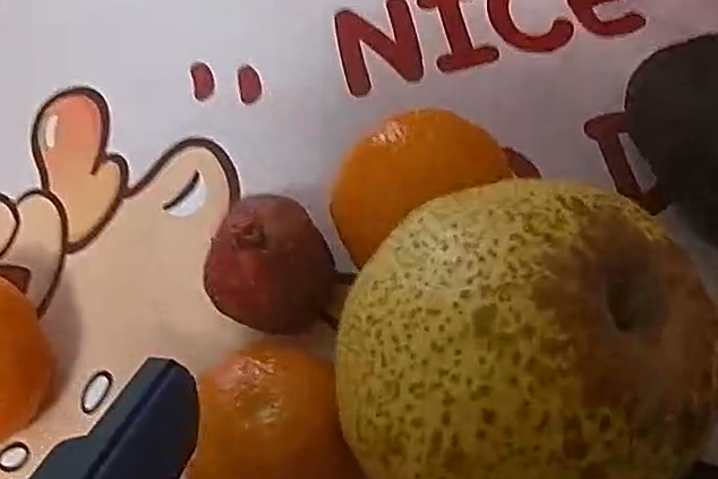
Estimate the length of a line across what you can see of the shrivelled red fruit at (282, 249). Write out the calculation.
Actual size ≈ 3.1 cm
Edges: (248, 328), (302, 205)
Apparent size = √((302 − 248)² + (328 − 205)²) = 134 px
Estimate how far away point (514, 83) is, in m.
0.20
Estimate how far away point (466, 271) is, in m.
0.10
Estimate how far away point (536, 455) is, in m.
0.10
